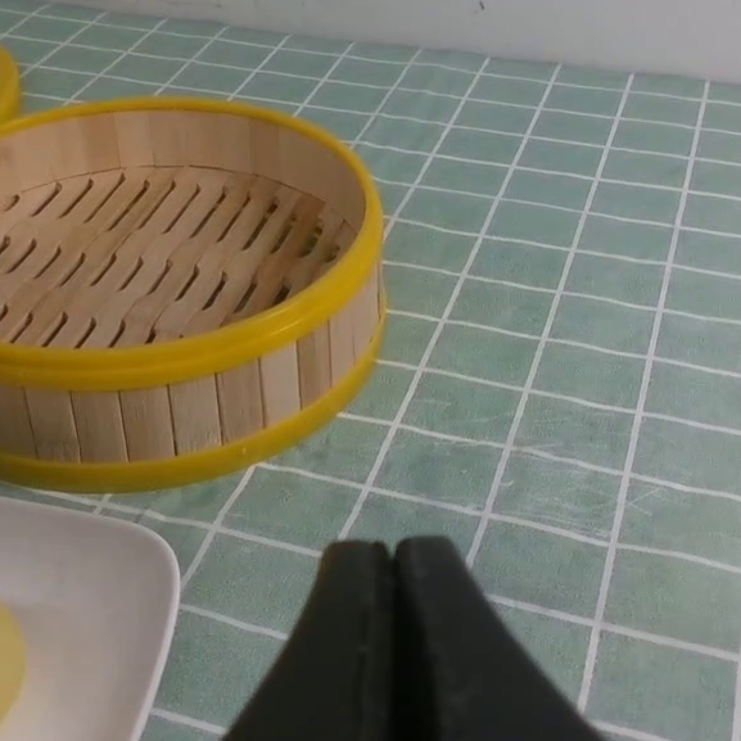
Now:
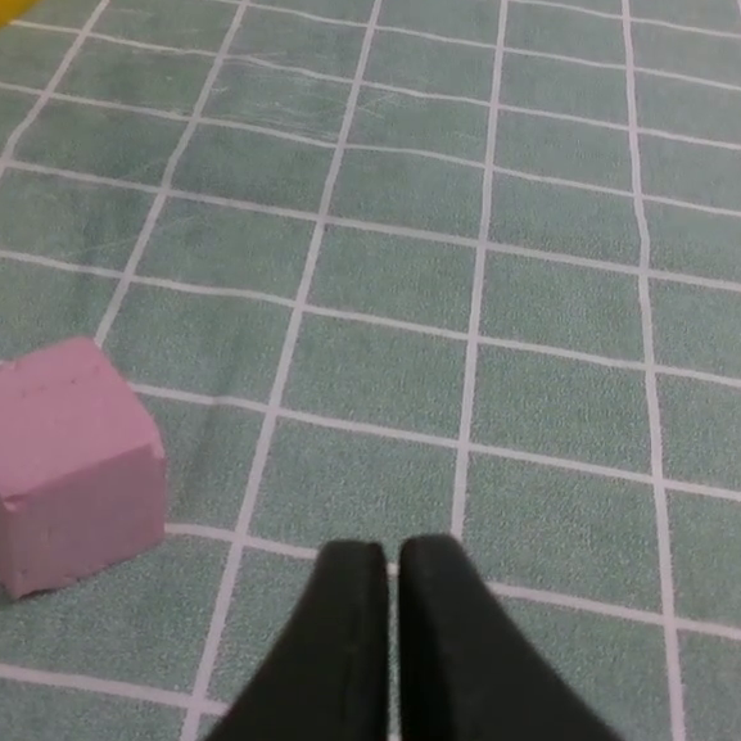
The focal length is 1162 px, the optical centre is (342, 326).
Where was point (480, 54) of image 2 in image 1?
[740, 444]
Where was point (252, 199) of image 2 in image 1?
[537, 602]
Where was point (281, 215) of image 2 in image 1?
[562, 619]
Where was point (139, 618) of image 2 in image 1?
out of view
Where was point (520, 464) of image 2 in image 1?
out of view
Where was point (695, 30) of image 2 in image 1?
out of view
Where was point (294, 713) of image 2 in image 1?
on the gripper
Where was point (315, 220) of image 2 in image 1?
[591, 625]
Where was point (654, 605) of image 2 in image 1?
out of view
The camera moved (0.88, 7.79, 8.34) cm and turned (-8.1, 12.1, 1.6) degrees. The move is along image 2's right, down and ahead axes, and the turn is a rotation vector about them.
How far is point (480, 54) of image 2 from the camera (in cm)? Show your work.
Same point in image 1: (740, 444)
Lens distortion: small
Without the rotation = (740, 444) rotated by (8.1, -12.1, -1.6) degrees = (480, 270)
Disparity in y = 270 - 54 = 216 px
Pixels from centre = 270 - 326 = -56 px
Depth = (focal length · move down - pixels from centre · move ahead) / disparity = (1162 · 7.79 - (-56) · 8.34) / 216 = (9051.98 - (-467.04)) / 216 = 9519.02 / 216 = 44.1 cm
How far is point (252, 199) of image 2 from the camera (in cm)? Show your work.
Same point in image 1: (537, 602)
Lens distortion: small
Without the rotation = (537, 602) rotated by (8.1, -12.1, -1.6) degrees = (293, 428)
Disparity in y = 428 - 199 = 229 px
Pixels from centre = 428 - 326 = 102 px
Depth = (focal length · move down - pixels from centre · move ahead) / disparity = (1162 · 7.79 - 102 · 8.34) / 229 = (9051.98 - 850.68) / 229 = 8201.3 / 229 = 35.8 cm
